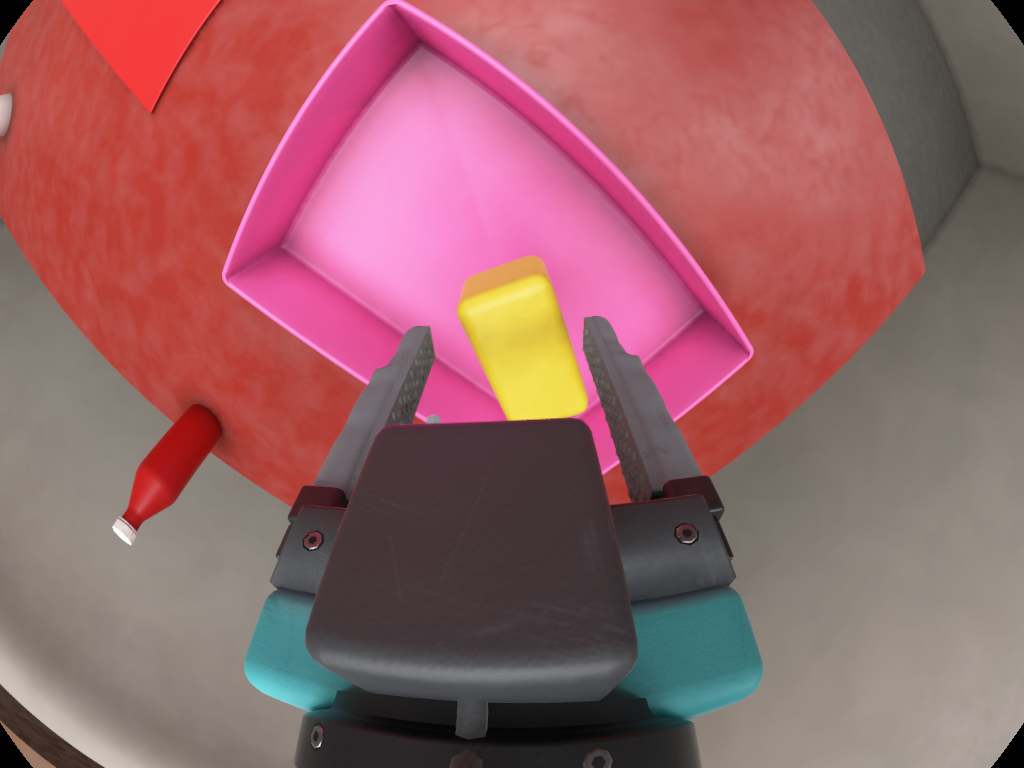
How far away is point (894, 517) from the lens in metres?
0.66

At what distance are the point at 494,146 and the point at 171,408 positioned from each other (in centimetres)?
57.9

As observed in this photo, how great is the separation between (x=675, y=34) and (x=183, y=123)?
0.47 meters

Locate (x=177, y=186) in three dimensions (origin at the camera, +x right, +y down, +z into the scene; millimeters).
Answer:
(-356, -210, 237)

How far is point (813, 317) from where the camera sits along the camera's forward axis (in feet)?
1.05

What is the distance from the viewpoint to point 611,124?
9.35 inches

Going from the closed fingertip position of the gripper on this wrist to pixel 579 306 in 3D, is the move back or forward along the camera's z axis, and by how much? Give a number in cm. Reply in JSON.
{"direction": "forward", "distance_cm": 15.0}

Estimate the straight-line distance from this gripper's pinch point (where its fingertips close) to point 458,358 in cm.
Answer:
18.4

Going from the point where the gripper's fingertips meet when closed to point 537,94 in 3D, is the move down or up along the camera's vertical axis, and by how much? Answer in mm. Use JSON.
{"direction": "up", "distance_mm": 132}

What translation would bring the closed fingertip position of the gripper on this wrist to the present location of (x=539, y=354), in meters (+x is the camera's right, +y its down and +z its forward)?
(0.016, 0.006, 0.021)

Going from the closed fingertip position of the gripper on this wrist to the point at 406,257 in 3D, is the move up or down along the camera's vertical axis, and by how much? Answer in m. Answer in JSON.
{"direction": "up", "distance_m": 0.084}

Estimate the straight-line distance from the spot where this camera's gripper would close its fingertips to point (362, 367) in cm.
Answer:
14.3

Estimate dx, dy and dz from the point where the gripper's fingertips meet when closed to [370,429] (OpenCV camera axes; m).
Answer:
(-0.039, 0.035, -0.066)

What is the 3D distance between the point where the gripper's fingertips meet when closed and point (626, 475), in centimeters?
9.1

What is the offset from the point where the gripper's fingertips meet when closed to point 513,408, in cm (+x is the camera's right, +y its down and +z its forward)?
(0.3, 3.5, 4.1)

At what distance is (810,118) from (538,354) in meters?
0.36

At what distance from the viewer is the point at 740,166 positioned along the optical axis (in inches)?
9.66

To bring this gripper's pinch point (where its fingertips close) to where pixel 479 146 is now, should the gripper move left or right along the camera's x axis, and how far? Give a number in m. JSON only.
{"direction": "left", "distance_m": 0.022}

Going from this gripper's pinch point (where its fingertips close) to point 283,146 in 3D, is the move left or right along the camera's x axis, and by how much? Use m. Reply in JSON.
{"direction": "left", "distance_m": 0.134}

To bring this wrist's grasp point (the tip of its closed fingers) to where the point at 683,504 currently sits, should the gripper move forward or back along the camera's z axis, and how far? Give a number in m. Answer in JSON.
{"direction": "back", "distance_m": 0.106}
